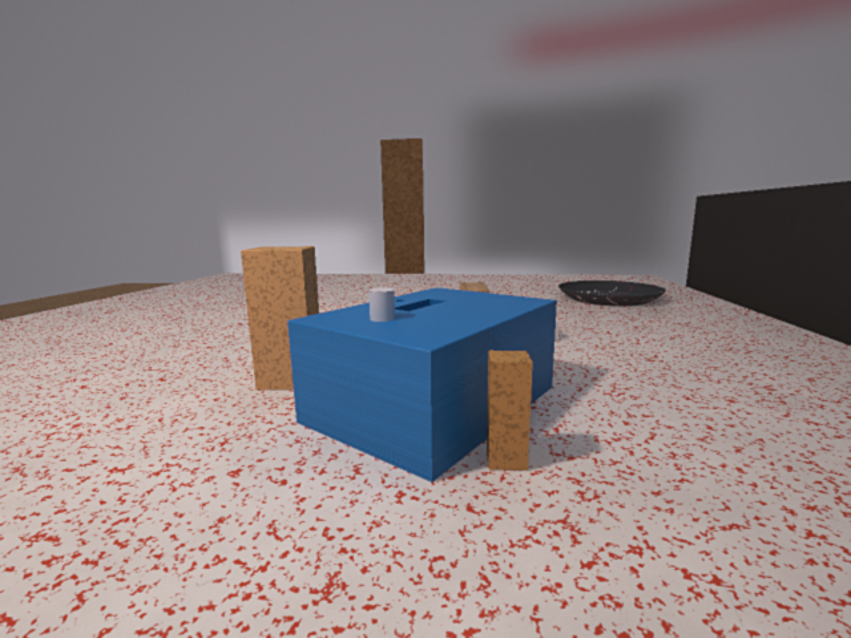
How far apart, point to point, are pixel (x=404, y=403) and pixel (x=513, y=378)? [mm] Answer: 62
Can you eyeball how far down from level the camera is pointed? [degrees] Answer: 13
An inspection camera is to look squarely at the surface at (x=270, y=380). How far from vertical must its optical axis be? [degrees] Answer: 90
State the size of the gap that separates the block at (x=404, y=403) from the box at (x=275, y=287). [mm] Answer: 41
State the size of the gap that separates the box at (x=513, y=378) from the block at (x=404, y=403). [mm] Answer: 9
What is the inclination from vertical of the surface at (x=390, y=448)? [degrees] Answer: 0
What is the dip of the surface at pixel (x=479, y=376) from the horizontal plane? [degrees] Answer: 90
